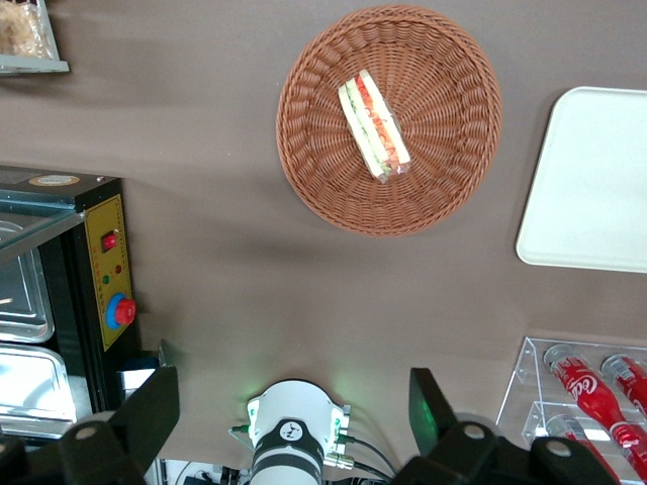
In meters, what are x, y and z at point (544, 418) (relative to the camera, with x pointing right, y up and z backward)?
(0.412, -0.323, -0.736)

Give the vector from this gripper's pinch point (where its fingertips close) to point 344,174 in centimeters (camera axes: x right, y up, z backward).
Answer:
(3.9, 16.1, -41.9)

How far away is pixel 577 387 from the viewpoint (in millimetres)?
625

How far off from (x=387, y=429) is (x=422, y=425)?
0.739 metres

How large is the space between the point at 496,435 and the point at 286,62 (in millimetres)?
540

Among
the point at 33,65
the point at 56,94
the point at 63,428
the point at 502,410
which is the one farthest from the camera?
the point at 502,410

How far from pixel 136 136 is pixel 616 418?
82.3 centimetres

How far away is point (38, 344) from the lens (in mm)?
571

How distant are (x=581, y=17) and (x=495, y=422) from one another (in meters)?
0.697

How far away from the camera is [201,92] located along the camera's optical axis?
1.828 feet

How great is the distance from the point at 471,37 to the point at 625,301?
1.681 feet

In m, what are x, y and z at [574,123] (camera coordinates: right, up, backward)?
(0.351, 0.176, -0.551)

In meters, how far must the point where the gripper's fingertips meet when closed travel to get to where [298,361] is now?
0.593

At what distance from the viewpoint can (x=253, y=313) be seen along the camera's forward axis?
2.287 feet

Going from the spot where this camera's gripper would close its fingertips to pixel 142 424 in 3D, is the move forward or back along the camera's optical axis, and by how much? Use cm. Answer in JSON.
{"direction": "back", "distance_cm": 4.4}

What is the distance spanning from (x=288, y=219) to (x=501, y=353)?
45.3cm

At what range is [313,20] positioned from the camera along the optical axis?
0.517 m

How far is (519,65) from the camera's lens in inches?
20.74

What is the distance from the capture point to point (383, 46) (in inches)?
20.30

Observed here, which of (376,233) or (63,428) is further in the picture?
(63,428)

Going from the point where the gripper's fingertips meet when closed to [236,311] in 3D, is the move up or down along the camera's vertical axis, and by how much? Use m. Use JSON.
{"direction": "down", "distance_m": 0.061}

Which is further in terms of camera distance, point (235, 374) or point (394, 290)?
point (235, 374)

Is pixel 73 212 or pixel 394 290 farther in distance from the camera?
pixel 394 290

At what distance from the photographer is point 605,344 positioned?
69.0cm

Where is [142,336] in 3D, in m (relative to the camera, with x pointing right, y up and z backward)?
(-0.342, -0.166, -0.725)

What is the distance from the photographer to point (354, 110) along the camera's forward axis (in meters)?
0.498

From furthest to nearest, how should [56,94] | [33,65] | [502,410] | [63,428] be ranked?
1. [502,410]
2. [63,428]
3. [56,94]
4. [33,65]
